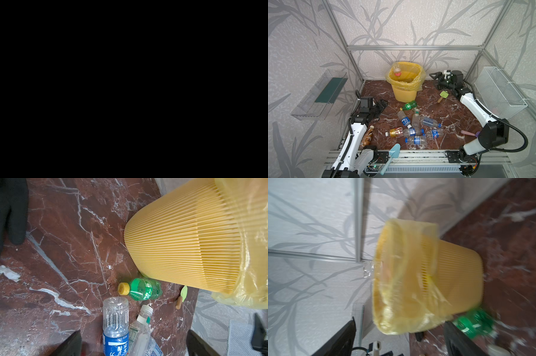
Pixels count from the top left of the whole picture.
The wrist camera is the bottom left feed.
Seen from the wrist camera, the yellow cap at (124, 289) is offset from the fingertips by 2.0 cm left.
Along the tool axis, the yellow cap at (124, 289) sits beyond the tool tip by 17.7 cm.
